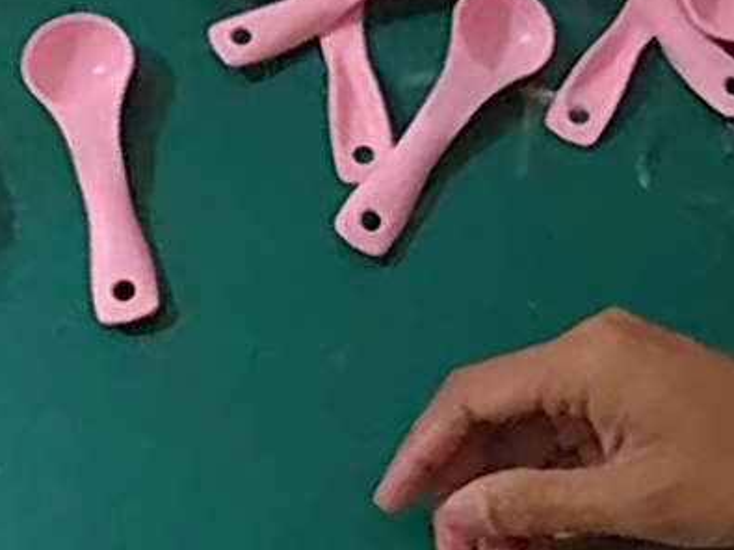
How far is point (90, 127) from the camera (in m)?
0.425
